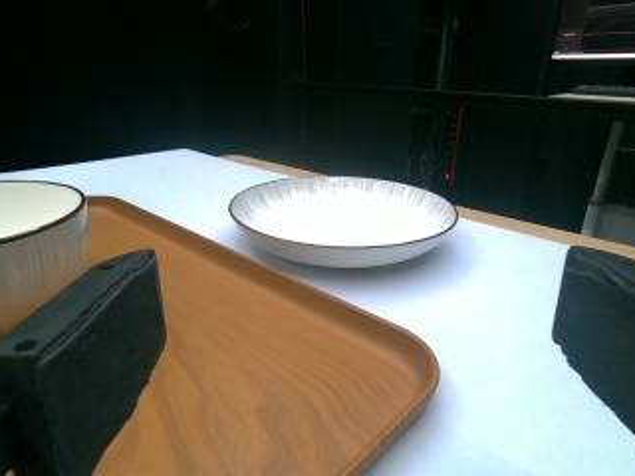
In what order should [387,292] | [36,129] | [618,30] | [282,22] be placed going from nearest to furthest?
[387,292] < [36,129] < [282,22] < [618,30]

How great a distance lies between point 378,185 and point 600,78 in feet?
4.53

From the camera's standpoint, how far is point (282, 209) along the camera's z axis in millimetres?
393

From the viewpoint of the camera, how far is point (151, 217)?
365mm

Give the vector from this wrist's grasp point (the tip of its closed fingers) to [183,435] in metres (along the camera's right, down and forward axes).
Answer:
(-0.061, 0.069, 0.052)

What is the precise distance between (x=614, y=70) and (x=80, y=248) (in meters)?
1.67

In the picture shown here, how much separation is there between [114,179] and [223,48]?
0.65 metres

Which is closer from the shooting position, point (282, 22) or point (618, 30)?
point (282, 22)

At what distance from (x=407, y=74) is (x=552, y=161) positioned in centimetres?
66.6

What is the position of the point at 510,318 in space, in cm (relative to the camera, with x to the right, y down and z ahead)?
(11.5, 4.8, 25.5)

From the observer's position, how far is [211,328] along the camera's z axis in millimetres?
231

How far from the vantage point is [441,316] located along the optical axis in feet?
0.83

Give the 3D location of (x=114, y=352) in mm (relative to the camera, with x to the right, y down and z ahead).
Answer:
(-32, 18, 69)

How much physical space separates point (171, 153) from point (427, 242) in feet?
1.65

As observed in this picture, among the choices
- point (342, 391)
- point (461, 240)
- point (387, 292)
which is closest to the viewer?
point (342, 391)

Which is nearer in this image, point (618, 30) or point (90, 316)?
point (90, 316)

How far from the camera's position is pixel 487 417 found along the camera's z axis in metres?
0.18

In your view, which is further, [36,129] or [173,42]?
[173,42]

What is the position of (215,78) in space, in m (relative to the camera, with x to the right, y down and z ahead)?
(-0.246, -0.387, 1.043)

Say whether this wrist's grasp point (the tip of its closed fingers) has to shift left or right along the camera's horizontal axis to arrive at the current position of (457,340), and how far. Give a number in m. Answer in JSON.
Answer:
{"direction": "right", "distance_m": 0.066}

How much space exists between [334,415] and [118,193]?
388 mm

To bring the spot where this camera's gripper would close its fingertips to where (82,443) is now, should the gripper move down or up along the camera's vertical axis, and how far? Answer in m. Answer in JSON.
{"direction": "down", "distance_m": 0.023}

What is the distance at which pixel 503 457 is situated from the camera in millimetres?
162

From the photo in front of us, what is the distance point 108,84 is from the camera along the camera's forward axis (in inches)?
33.99

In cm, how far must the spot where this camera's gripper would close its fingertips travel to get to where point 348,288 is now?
17.3

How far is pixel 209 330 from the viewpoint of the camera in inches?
9.04

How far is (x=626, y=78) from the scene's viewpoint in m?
1.35
